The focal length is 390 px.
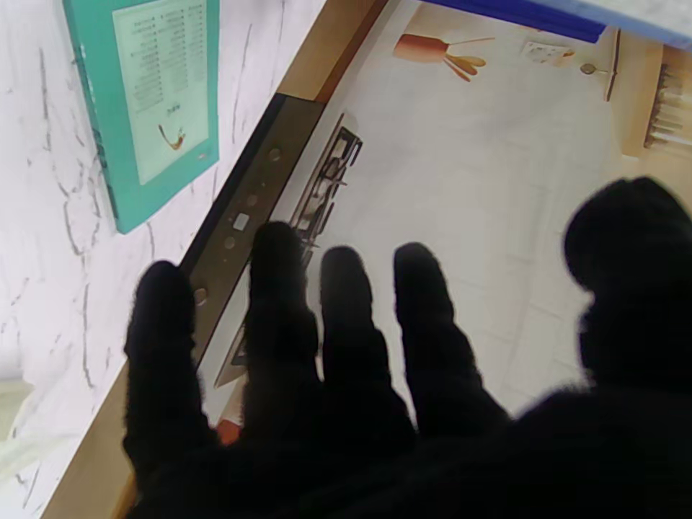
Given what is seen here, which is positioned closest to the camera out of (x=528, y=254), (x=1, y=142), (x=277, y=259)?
(x=277, y=259)

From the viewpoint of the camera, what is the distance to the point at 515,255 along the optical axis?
2.219 feet

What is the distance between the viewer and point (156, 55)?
296 mm

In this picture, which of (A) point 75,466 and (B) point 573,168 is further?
(B) point 573,168

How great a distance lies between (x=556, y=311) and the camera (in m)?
0.643

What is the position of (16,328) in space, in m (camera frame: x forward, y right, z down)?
(0.258, -0.235, 0.049)

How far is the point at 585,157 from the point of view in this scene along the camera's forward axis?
2.509 feet

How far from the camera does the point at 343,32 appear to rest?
0.850 m

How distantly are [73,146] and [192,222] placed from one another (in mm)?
240

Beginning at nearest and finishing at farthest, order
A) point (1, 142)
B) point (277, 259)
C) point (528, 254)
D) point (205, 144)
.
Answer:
point (277, 259)
point (1, 142)
point (205, 144)
point (528, 254)

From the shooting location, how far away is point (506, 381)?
0.590 meters

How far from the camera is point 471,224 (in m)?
0.692

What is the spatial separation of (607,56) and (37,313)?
108.1 centimetres

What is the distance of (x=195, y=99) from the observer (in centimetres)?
38.0

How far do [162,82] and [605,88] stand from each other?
34.33 inches

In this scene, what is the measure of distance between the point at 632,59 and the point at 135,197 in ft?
3.319

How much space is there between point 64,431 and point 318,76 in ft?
2.387

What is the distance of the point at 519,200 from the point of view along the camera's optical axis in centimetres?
71.8

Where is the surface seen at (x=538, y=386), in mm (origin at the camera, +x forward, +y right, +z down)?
(595, 278, 185)

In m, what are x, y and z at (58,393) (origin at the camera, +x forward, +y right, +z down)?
(0.330, -0.260, 0.122)

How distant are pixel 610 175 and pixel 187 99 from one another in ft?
2.424

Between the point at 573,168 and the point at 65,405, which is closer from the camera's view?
the point at 65,405

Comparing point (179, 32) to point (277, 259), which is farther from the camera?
point (179, 32)
